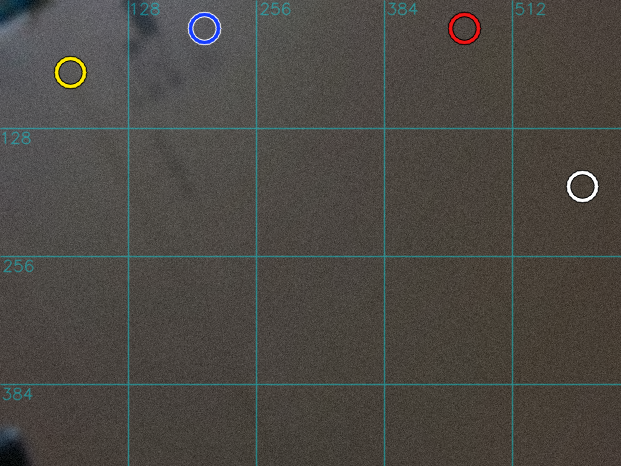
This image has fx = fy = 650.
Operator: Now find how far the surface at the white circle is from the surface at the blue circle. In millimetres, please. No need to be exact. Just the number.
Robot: 399
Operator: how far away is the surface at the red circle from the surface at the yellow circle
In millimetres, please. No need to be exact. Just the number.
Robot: 393
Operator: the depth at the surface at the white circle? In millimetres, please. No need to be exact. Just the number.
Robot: 607
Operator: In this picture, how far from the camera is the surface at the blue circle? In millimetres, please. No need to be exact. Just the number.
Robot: 640
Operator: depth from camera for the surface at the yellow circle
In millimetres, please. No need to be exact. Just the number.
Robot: 659
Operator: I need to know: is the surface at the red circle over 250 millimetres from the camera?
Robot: yes
